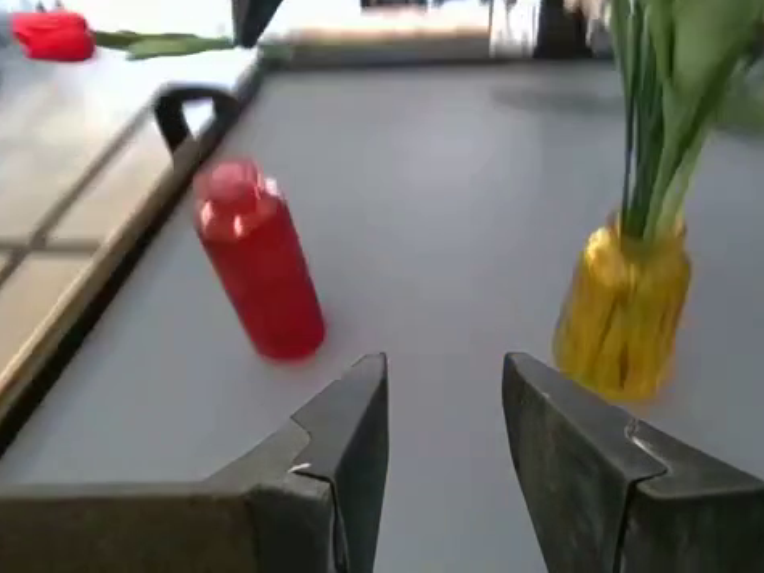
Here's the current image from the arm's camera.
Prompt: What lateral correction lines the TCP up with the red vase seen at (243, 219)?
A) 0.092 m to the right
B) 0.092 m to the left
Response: B)

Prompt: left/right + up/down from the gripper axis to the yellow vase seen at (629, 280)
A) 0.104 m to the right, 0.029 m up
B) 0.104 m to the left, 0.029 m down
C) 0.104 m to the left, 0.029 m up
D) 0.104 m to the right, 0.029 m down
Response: D)

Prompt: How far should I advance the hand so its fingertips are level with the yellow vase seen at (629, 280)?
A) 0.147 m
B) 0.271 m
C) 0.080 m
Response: A)

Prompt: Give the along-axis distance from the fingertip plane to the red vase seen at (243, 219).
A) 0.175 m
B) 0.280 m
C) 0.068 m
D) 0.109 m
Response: A)

